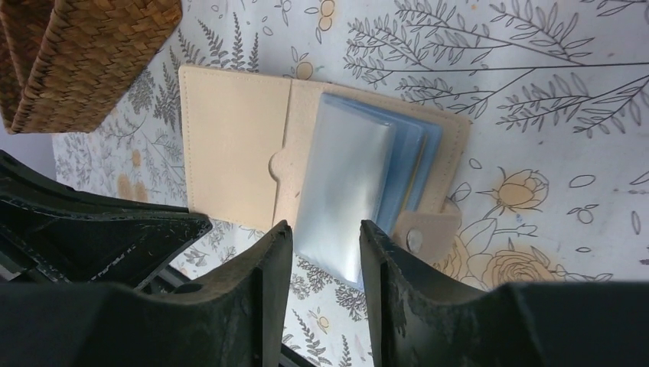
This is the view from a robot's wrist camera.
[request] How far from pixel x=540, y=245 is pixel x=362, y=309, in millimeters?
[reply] 104 mm
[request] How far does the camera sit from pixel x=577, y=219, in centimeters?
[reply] 12.9 cm
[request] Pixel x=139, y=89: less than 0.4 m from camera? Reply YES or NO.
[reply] YES
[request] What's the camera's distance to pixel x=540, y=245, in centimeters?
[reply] 13.8 cm
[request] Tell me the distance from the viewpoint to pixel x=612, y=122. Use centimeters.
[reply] 11.8 cm
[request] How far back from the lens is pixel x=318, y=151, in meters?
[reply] 0.173 m
